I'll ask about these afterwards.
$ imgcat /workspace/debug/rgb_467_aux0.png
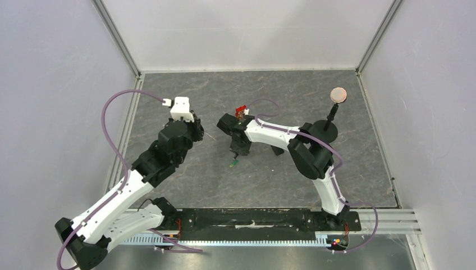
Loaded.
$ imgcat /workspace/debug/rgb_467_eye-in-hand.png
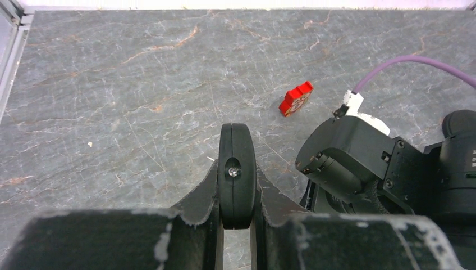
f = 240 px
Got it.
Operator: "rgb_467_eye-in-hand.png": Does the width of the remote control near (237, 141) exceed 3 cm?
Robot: No.
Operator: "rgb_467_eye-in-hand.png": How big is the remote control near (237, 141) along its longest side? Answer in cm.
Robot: I'd say 3.7 cm.
